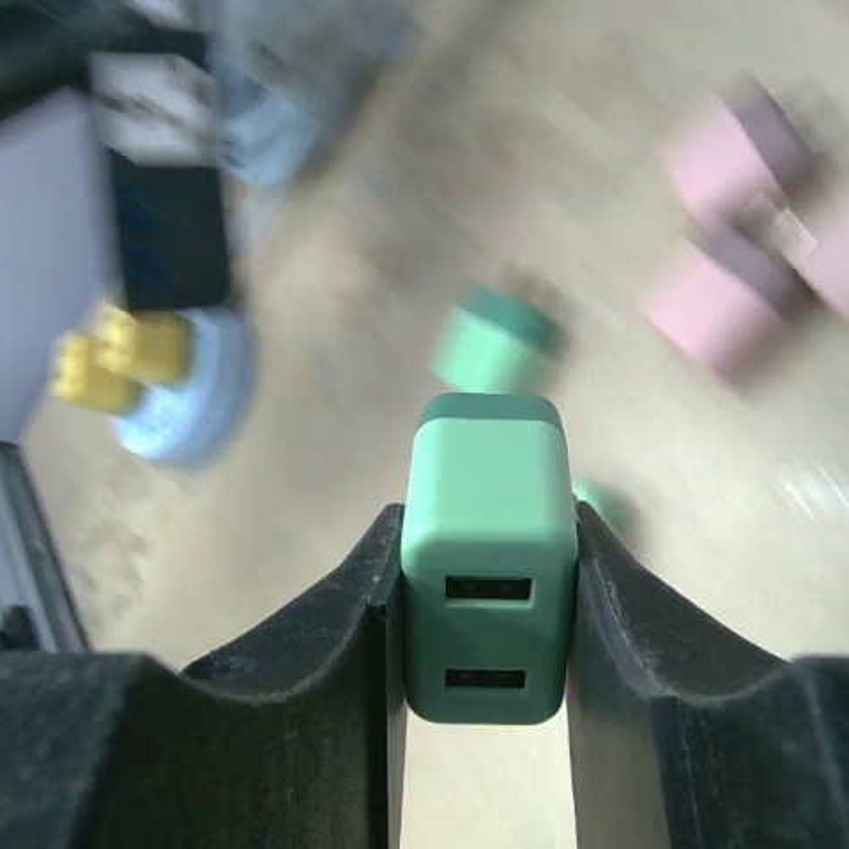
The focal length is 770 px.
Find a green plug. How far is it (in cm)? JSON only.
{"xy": [487, 526], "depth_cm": 10.9}
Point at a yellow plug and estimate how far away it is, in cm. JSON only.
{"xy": [144, 340], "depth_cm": 43.0}
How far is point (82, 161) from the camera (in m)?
0.601
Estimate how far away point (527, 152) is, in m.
0.380
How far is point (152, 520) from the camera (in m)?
0.505
